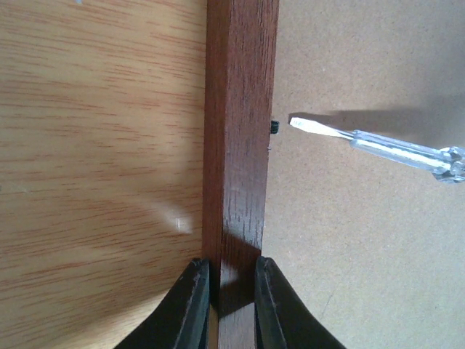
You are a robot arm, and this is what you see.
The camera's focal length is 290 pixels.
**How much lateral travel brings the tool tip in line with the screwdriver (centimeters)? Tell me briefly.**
Roughly 7.3 cm to the right for the screwdriver.

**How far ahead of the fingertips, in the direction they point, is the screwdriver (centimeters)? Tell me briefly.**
Close to 1.9 cm.

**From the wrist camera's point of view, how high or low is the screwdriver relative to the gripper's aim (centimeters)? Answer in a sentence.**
Go 3.2 cm up.

